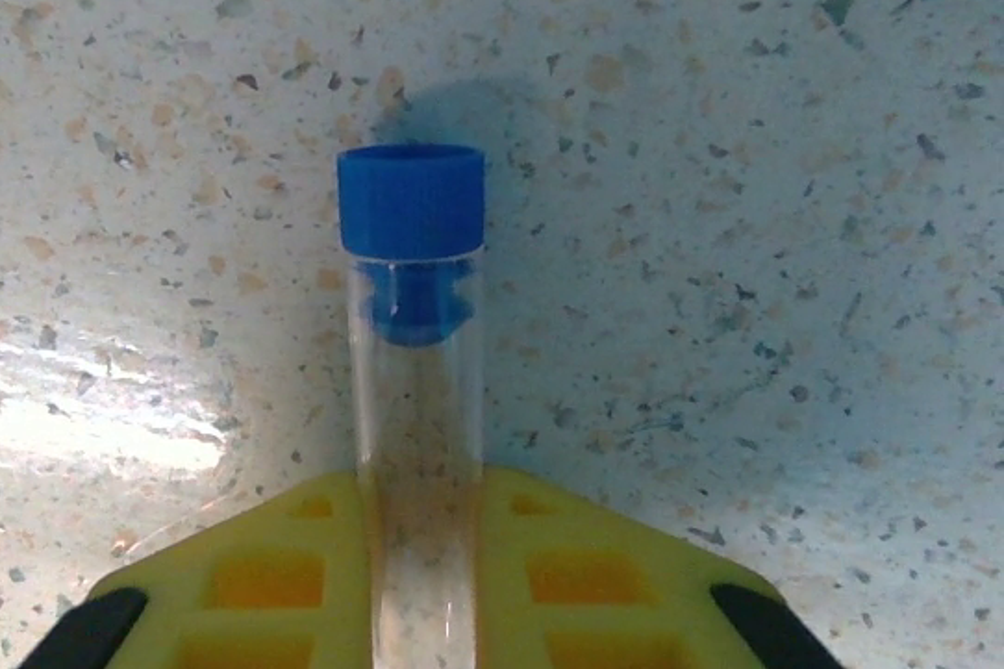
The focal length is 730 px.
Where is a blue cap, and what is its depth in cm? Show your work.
Location: (408, 199)
Opposite edges: (339, 202), (484, 202)
Size in pixels = 484 - 339 = 145 px
Actual size ≈ 1.5 cm
Depth = focal length · actual size / size in pixels = 730 · 1.5 / 145 = 7.6 cm
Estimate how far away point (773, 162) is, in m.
0.085
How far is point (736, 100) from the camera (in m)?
0.083
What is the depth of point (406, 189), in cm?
7.2
